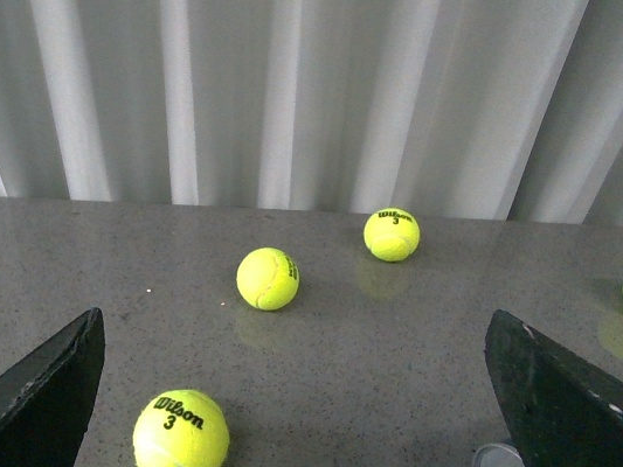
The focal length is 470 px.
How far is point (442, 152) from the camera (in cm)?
67.8
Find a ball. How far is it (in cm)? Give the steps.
Position in the image: (180, 439)
Edge pixels: (133, 440), (228, 440)
Apparent size = 228 - 133 = 95 px
Actual size ~ 6.6 cm
Distance from the camera = focal length * actual size / apparent size = 470 * 6.6 / 95 = 32.7 cm
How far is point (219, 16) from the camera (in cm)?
57.8
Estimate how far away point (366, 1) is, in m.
0.570
